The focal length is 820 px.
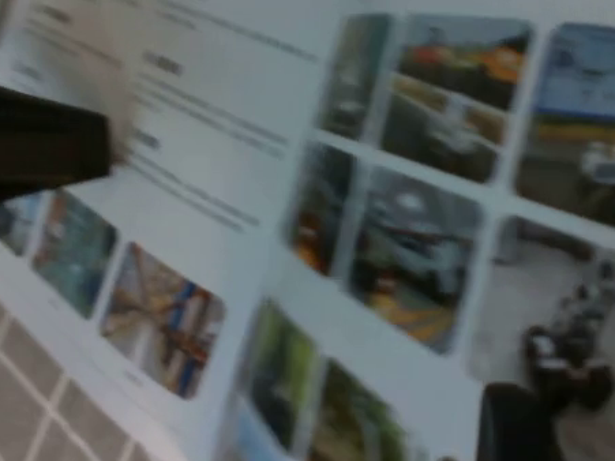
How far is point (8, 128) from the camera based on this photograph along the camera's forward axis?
0.289 m

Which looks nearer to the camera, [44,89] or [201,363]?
[201,363]

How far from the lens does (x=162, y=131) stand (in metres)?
0.311

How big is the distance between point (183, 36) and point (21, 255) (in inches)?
5.08

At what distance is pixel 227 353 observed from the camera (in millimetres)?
284

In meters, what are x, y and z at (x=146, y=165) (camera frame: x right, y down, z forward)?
(-0.061, -0.025, 0.315)

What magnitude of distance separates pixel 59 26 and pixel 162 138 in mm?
93

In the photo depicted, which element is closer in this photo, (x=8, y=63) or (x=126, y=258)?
(x=126, y=258)

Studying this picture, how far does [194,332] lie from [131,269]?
0.042m

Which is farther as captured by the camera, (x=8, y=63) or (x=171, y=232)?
(x=8, y=63)

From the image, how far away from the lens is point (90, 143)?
1.021ft

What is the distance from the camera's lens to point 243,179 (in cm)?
28.4

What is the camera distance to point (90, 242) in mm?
334

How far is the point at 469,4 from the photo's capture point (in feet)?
0.731

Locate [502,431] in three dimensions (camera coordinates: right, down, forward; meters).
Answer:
(0.023, 0.024, 0.098)

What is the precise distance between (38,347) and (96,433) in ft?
0.174

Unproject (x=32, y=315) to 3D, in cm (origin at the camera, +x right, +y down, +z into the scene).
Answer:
(-12.0, 3.7, 36.3)

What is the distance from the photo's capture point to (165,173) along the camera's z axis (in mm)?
308

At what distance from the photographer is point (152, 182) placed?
12.29 inches

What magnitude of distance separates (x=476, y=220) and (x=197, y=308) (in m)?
0.122

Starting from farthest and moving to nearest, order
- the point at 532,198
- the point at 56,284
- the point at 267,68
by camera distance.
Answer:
the point at 56,284
the point at 267,68
the point at 532,198

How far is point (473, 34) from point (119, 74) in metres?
0.163

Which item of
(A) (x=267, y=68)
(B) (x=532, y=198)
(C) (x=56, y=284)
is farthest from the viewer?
(C) (x=56, y=284)
